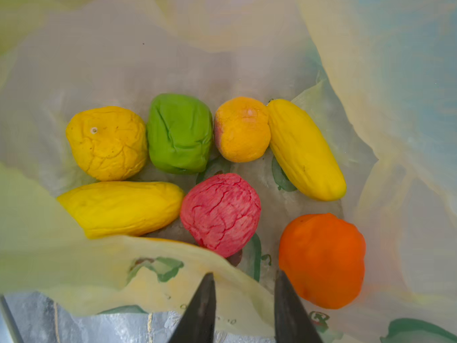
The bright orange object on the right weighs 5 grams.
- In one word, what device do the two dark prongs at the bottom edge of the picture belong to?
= Gripper
- Determine if the fruit at (220,213) is positioned left of the end effector.
= Yes.
- Find the depth of the fruit at (220,213). Measure in meters. Leave out the unit.
= 0.179
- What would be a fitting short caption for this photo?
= Colorful fruit-like shapes seen from above
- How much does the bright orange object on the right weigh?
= The bright orange object weighs 5 grams.
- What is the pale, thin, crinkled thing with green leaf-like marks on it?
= A thin bag or sheet
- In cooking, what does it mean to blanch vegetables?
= It means boiling them briefly and then cooling them quickly, usually in ice water.
